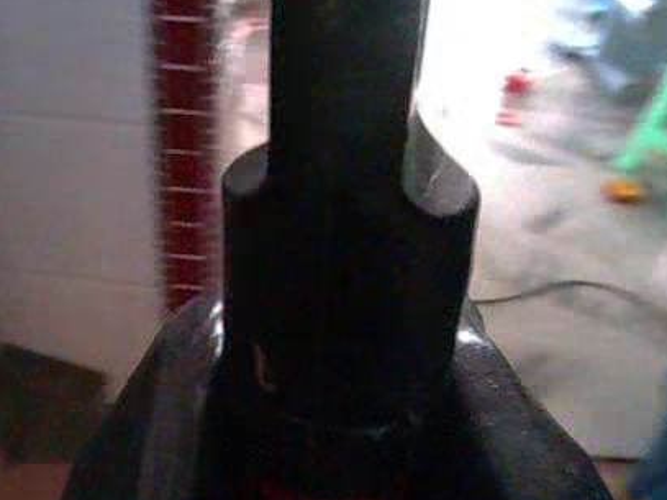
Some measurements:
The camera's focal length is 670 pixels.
> What's the depth of point [94, 169] in this frame in cm?
The depth is 76.8 centimeters.
> What's the depth of point [64, 97] in this frame in cm?
The depth is 71.6 centimeters.
> What's the depth of point [492, 413] in this frame in cm?
The depth is 6.4 centimeters.
> What's the depth of point [141, 122] in this frame in cm?
The depth is 73.0 centimeters.
> What's the depth of point [172, 284] in this frame in cm?
The depth is 84.9 centimeters.
